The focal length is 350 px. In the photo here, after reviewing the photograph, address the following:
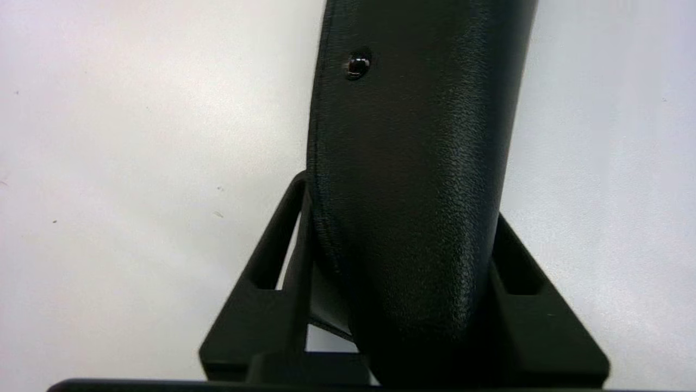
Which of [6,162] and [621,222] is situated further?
[6,162]

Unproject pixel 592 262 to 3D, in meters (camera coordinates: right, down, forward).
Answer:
(0.092, 0.024, 0.131)

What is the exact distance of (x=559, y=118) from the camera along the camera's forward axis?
0.481ft

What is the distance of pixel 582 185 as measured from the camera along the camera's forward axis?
138 millimetres

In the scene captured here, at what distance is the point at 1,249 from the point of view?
18.3 centimetres

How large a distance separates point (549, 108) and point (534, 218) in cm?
4.9

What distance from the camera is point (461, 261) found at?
77mm

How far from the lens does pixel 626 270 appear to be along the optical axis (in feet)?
0.422

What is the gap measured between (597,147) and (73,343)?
0.248 metres

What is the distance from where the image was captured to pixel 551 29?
157 millimetres

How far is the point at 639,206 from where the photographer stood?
133 mm

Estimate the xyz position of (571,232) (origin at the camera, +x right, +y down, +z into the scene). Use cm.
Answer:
(8.6, 1.3, 13.5)

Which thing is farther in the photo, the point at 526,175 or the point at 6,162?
the point at 6,162

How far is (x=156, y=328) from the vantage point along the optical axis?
158 millimetres

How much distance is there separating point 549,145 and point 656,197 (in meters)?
0.042

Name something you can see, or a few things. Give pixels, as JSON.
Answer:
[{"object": "glasses case", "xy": [413, 163]}, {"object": "small snap", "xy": [358, 66]}]

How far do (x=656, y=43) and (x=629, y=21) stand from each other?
14mm

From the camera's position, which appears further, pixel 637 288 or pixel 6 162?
pixel 6 162
